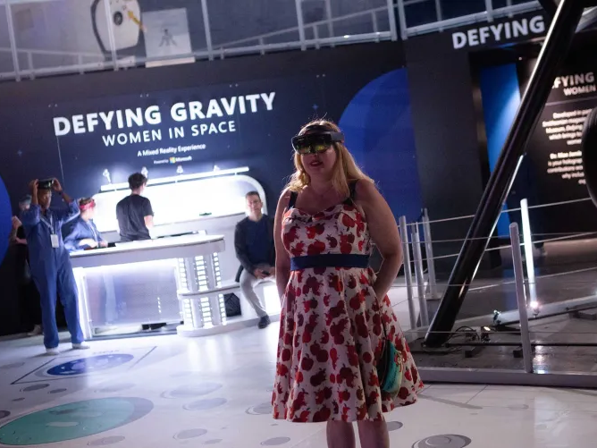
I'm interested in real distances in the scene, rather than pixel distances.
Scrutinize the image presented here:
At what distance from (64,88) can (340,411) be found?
290 inches

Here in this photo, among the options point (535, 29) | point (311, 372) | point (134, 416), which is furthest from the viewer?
point (535, 29)

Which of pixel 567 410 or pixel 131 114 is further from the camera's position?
pixel 131 114

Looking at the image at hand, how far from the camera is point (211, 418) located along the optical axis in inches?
176

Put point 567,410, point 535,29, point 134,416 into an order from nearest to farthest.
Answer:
point 567,410
point 134,416
point 535,29

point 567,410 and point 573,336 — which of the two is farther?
point 573,336

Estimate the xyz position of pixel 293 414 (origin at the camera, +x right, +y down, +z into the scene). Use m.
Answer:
(-0.02, 0.67, 2.69)

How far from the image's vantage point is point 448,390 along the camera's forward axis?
4458mm

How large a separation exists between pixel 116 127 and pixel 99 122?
0.68ft

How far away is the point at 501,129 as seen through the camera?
10.6 meters

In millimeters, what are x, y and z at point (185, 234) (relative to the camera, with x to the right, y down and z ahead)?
(-1210, 115, 8143)

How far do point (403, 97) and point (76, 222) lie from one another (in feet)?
14.3

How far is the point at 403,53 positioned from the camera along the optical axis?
377 inches

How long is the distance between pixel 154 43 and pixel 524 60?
505 centimetres

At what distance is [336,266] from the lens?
275 cm

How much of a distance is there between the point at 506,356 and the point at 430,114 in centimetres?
528

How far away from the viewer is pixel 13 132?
892cm

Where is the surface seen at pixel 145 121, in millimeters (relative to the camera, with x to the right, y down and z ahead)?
(-1837, -1232, 9125)

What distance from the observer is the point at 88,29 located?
926 cm

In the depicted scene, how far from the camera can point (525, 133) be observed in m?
4.79

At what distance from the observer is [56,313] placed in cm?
901

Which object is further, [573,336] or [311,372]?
[573,336]

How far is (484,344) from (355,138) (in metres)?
5.18
